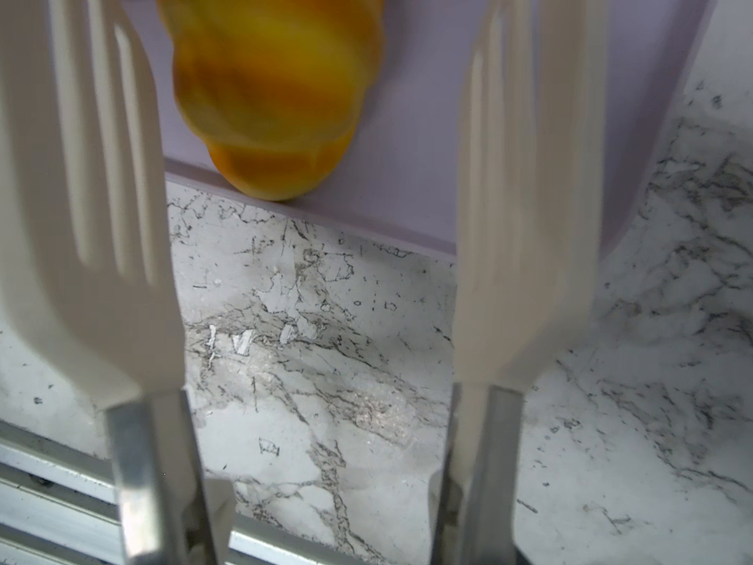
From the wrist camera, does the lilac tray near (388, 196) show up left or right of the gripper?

right

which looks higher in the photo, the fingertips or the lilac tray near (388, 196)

the lilac tray near (388, 196)

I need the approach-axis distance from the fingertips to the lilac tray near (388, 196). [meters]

0.081 m

